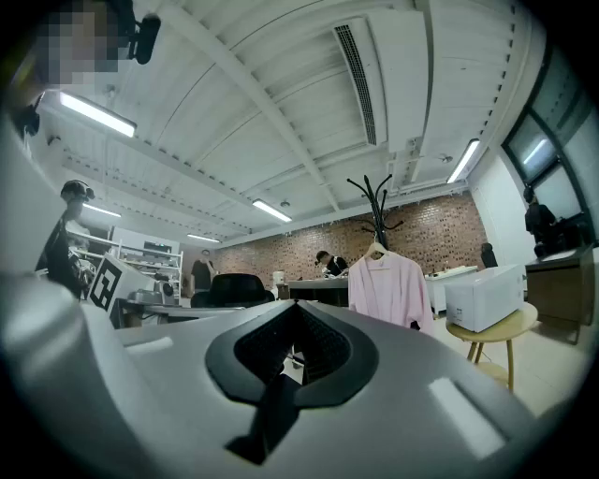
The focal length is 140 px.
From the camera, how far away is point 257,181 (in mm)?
2562

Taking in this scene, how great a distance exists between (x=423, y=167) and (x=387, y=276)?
2.89 m

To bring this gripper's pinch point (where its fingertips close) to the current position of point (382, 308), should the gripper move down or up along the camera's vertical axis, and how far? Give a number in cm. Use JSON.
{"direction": "down", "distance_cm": 33.7}

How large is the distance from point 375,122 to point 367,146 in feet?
2.40

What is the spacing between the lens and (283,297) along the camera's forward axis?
1546 mm

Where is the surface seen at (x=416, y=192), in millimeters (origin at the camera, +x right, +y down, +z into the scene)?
(2724, -946, 2627)

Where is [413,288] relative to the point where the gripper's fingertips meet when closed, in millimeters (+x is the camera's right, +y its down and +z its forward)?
(501, 185, 382)

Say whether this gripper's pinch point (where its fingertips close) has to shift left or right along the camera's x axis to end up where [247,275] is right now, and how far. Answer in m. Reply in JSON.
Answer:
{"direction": "left", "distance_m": 0.311}

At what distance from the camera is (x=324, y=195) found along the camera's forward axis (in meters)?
3.24

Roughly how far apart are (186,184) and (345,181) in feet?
10.67

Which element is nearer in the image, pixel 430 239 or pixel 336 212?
pixel 430 239

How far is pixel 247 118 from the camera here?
4.499ft

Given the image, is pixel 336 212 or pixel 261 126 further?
pixel 336 212

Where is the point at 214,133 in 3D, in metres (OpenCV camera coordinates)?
(-1.101, -1.321, 1.475)

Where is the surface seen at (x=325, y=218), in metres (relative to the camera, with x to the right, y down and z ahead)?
(0.700, -0.391, 3.637)

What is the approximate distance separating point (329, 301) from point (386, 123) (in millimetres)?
2148

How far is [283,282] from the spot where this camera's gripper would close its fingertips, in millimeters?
3786

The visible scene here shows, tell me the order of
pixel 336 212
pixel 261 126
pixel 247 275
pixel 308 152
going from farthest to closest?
pixel 336 212
pixel 308 152
pixel 261 126
pixel 247 275

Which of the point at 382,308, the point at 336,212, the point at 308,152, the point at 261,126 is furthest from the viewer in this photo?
the point at 336,212

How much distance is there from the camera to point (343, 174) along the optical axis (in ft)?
8.30

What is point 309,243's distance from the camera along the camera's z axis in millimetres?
3726

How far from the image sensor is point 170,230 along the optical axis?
3.88 m

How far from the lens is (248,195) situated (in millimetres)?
2991

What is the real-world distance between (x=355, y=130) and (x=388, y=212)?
2.09 meters

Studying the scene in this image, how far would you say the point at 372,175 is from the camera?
2.54 meters

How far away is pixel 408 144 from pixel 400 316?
256.4 cm
